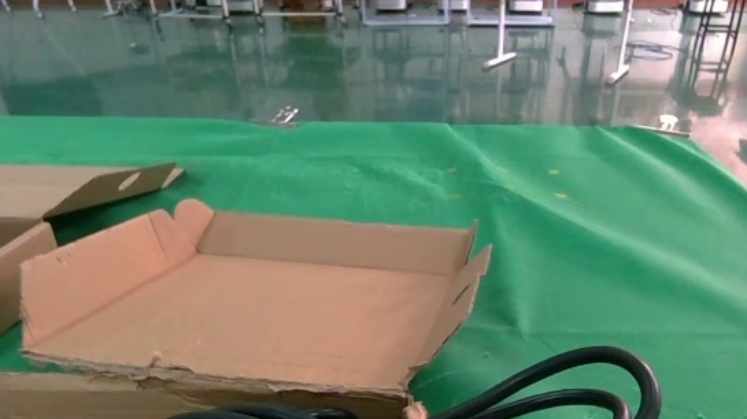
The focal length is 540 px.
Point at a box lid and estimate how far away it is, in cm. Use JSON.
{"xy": [291, 303], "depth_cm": 37.2}
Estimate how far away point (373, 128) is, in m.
0.710
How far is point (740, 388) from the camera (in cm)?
32.2
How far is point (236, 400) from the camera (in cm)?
28.2
